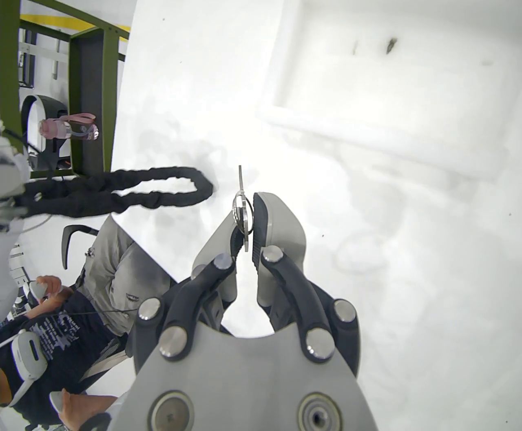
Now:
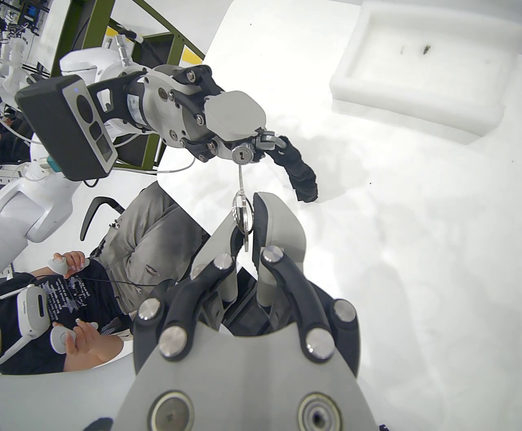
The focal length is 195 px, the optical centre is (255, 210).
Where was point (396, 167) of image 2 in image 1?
[353, 217]
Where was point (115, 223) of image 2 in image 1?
[89, 252]
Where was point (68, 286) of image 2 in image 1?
[57, 323]
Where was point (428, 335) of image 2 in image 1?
[391, 393]
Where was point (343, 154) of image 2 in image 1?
[290, 198]
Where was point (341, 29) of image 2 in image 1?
[271, 17]
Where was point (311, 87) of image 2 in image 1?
[243, 106]
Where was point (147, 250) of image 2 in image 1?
[123, 279]
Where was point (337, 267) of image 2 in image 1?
hidden
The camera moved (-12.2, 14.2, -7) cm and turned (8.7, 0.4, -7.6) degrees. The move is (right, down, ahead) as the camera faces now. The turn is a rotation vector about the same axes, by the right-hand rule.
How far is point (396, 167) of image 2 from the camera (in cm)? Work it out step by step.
Match in image 1: (353, 217)
Lens distortion: too large to triangulate
Depth by eye ~ 32.7 cm
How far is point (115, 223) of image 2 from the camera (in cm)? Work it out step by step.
Match in image 1: (89, 252)
Lens distortion: too large to triangulate
Depth by eye ~ 81.7 cm
